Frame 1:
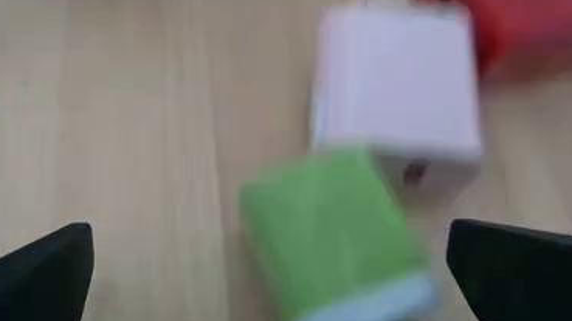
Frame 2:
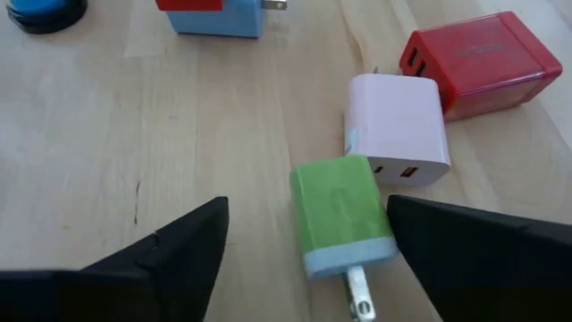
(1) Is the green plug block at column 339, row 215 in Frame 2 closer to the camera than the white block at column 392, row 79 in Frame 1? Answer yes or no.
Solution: Yes
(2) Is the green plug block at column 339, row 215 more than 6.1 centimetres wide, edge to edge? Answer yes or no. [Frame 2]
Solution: No
